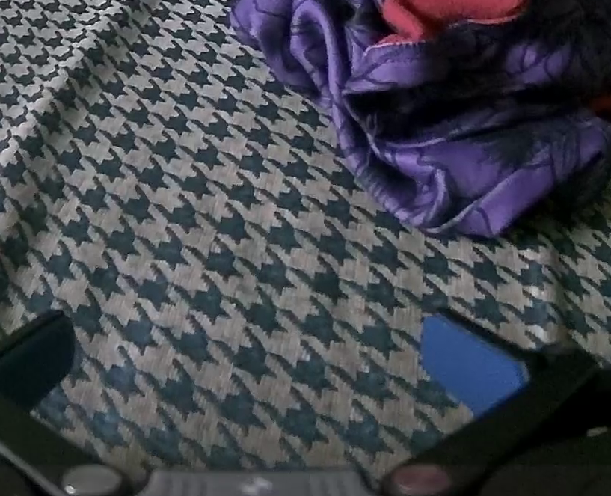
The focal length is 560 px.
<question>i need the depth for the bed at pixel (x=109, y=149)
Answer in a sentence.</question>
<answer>The picture puts the bed at pixel (x=109, y=149) at a depth of 290 mm.</answer>
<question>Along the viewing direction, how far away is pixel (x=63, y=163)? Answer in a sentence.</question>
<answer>Pixel (x=63, y=163) is at a depth of 280 mm.</answer>
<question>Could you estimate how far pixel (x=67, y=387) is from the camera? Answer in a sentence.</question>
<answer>From where the picture was taken, pixel (x=67, y=387) is about 209 mm away.</answer>
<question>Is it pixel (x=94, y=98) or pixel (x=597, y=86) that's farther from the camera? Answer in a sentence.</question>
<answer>Of pixel (x=94, y=98) and pixel (x=597, y=86), the more distant from the viewpoint is pixel (x=94, y=98).</answer>
